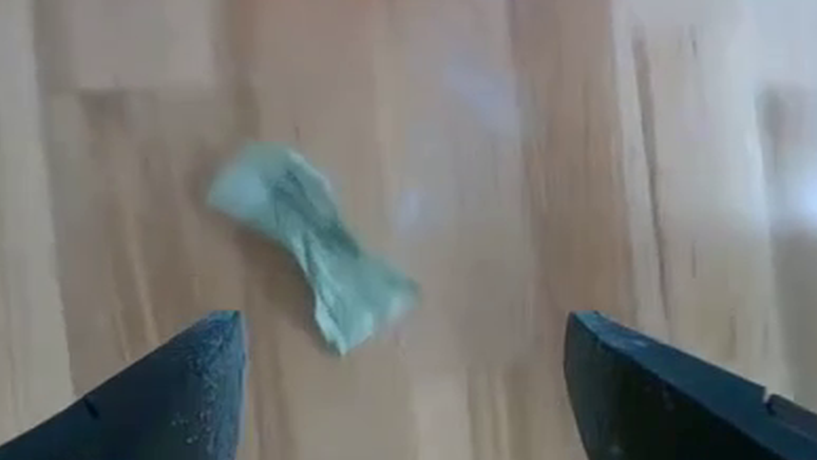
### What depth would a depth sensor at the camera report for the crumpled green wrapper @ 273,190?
~17.7 cm

